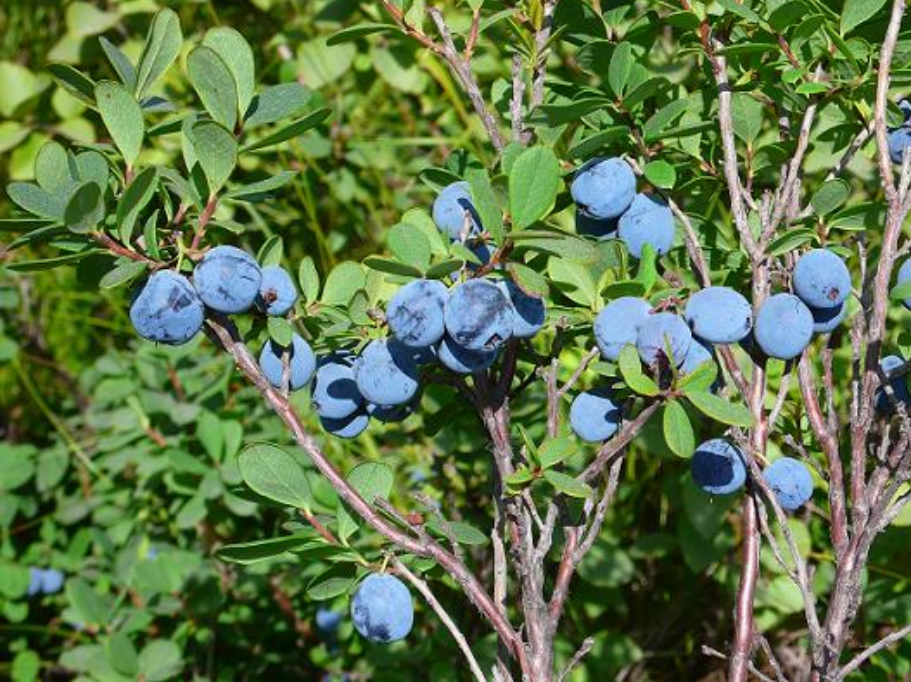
A ruler laid along the small leaf at (121, 118) would read about 1.2 cm.
From the viewpoint of this photo, the small leaf at (121, 118) is 25.2 cm away.
The span of the cluster of blueberries at (379, 363) along its longest direction is 5.7 cm.
Measured across, the green leaf at (234, 63) comes to 1.0 cm.
